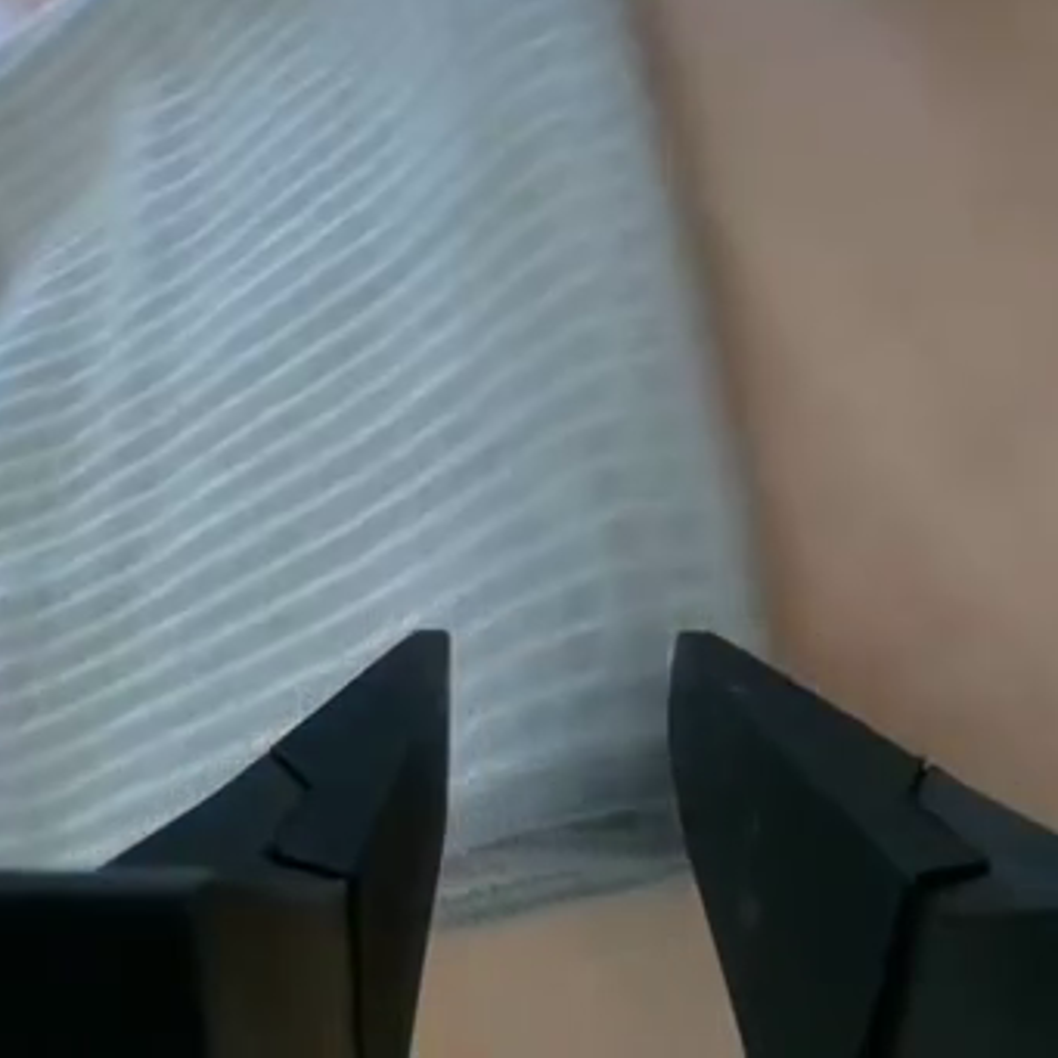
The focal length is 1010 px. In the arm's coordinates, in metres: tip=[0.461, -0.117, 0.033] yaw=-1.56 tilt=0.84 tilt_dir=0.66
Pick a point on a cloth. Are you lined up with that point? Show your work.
Cloth: pixel (333, 420)
Where the gripper would land, going straight down: (663, 701)
Offset right in the picture ≈ -0.055 m
Offset up in the picture ≈ 0.050 m
Picture right, in the arm's axes = (cos(yaw), sin(yaw)) = (cos(-1.56), sin(-1.56)) = (0.011, -1.000)
Picture up, in the arm's axes = (-sin(yaw), cos(yaw)) = (1.000, 0.011)
Move = offset right × picture right + offset up × picture up = -0.055 × (0.011, -1.000) + 0.050 × (1.000, 0.011) = (0.049, 0.056) m
New position = tip + move = (0.461, -0.117) + (0.049, 0.056) = (0.510, -0.061) m
Length of the move = √(0.049² + 0.056²) = 0.074 m
Lined up (within 0.02 m)? 0.074 ≥ 0.02, so no
